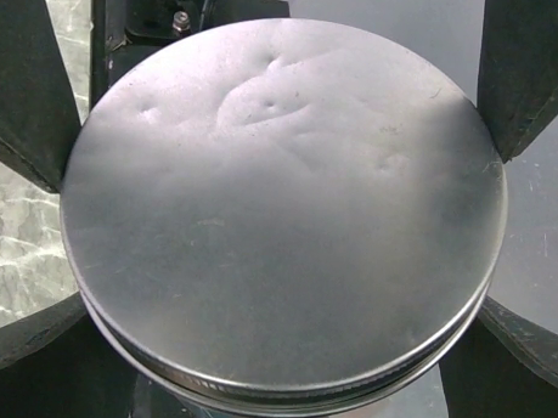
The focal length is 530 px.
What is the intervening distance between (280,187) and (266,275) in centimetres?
1.7

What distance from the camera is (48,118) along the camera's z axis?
0.312 feet

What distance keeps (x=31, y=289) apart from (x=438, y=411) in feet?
0.76

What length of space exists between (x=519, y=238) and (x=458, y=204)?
30.1 centimetres

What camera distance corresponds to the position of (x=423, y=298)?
0.08m

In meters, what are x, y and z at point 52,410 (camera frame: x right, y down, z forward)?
(-0.039, 0.035, 0.093)

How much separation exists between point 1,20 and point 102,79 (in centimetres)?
26.4

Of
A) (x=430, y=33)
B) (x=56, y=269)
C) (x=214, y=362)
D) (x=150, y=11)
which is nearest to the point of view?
(x=214, y=362)

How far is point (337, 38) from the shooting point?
0.11 meters

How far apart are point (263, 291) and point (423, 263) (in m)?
0.03

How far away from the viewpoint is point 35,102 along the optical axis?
9.1cm

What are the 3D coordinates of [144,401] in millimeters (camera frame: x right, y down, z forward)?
(-66, 96, 263)

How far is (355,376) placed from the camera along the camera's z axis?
0.257 ft

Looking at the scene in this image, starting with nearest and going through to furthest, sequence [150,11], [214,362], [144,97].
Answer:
[214,362] → [144,97] → [150,11]

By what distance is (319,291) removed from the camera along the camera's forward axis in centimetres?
8.5

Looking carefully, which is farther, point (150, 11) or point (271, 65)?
point (150, 11)

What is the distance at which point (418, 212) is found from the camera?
91 mm

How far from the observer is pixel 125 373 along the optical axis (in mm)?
127

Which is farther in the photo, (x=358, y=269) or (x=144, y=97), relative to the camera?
(x=144, y=97)

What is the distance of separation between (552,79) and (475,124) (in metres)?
0.02

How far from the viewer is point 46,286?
27.6 cm

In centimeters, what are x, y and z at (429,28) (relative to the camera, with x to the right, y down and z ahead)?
(12.3, -14.7, 42.1)

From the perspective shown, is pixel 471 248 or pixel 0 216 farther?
pixel 0 216
